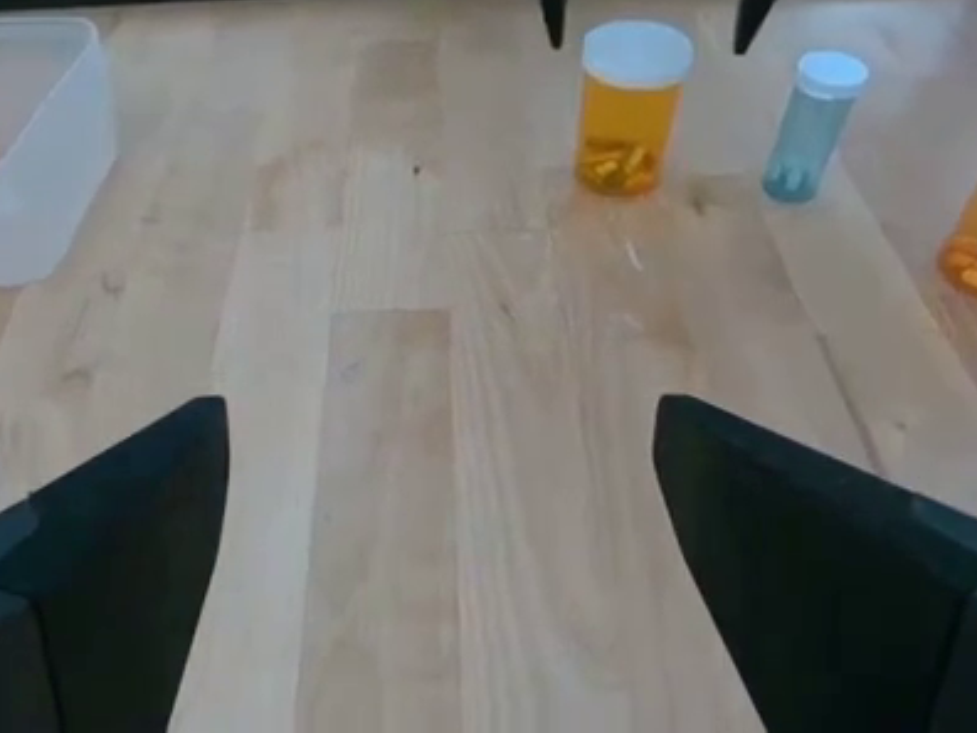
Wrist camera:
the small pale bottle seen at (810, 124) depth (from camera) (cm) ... 32.7
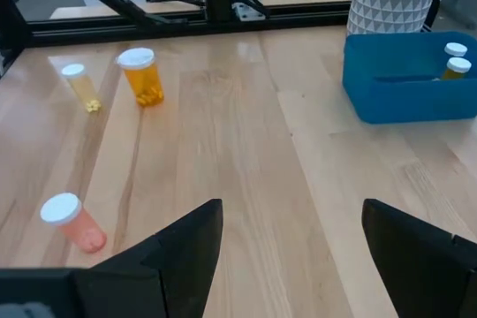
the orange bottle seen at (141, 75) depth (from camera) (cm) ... 36.5
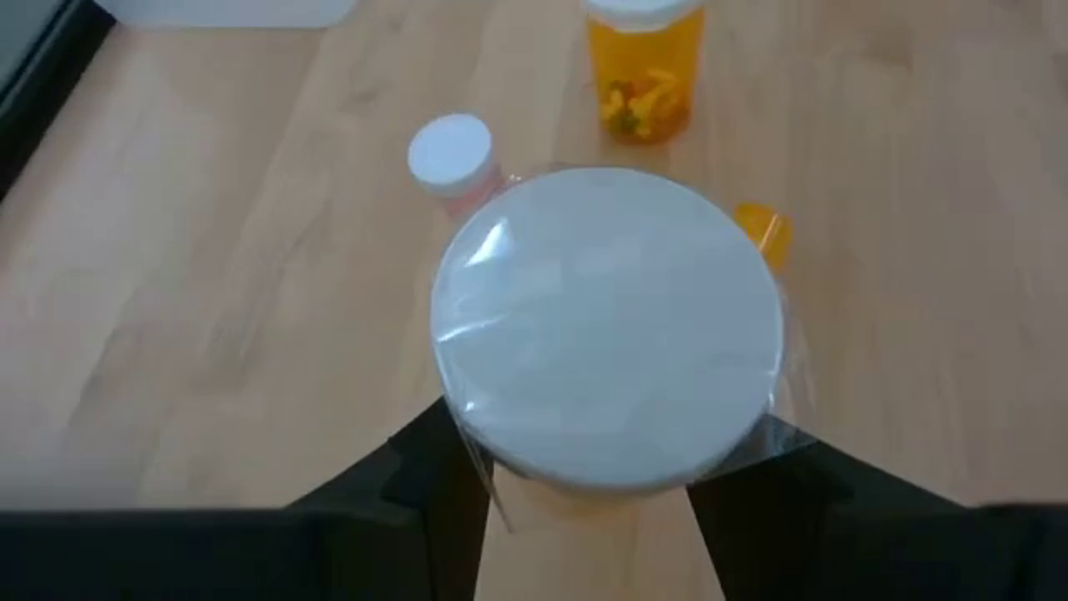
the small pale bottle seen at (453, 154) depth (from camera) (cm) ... 16.0
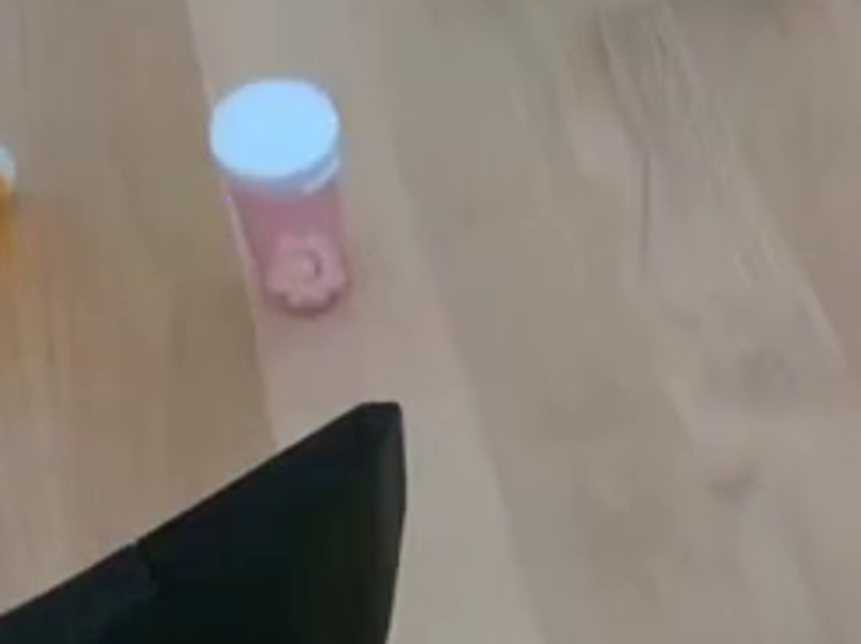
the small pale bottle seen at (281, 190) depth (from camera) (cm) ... 23.1
